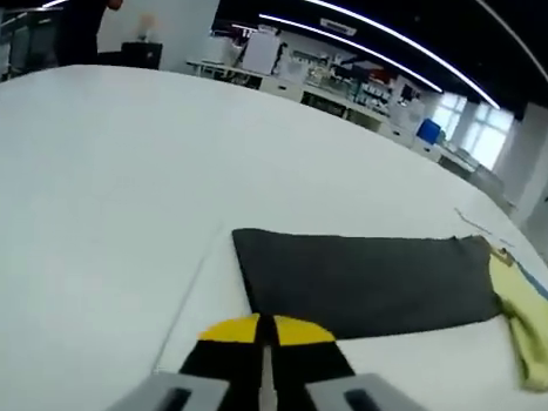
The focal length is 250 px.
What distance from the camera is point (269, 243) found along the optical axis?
0.186m

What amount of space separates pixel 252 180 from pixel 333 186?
0.116 meters

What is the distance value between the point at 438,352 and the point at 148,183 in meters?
0.287

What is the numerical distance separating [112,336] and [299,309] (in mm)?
109

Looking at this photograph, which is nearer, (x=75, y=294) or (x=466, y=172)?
(x=75, y=294)

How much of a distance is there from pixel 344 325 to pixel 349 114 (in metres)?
3.438

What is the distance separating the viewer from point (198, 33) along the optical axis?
7.370ft

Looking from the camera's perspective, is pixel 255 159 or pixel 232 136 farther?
pixel 232 136

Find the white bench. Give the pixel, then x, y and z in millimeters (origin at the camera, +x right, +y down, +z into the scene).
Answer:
(53,195), at (-190, -10, 150)

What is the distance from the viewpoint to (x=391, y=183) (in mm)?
423

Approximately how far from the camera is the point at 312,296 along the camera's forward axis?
153 millimetres

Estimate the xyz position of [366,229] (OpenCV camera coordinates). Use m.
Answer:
(0.100, 0.025, 0.252)

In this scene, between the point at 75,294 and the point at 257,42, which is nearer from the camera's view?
the point at 75,294

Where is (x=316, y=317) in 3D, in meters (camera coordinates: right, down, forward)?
(0.026, 0.068, 0.139)

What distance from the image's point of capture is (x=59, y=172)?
6.95 inches

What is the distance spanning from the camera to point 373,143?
71.4 centimetres

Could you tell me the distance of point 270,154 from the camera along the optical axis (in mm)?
351

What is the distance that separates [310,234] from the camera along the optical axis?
0.704ft
